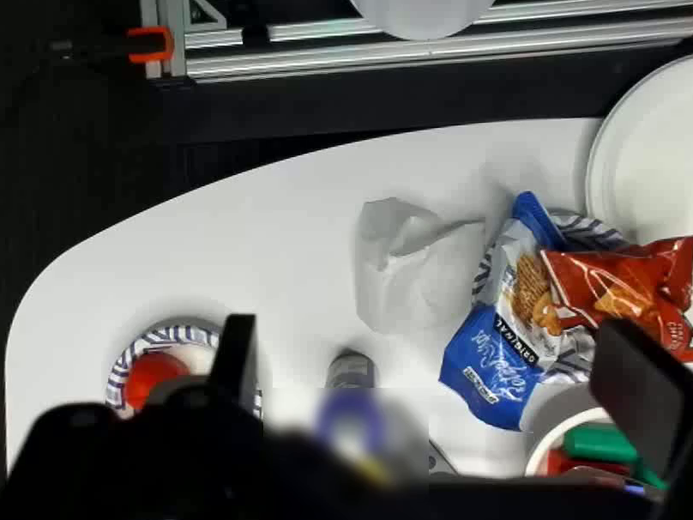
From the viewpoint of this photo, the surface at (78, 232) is 1419 millimeters away.
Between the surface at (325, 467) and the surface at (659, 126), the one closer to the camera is the surface at (325, 467).
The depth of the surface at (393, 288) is 554 millimeters.
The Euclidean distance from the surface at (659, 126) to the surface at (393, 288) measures 270 millimeters.
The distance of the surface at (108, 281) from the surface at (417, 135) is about 332 millimeters.
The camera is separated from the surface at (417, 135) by 587 millimeters.
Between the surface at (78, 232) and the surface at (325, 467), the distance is 1469 millimeters.
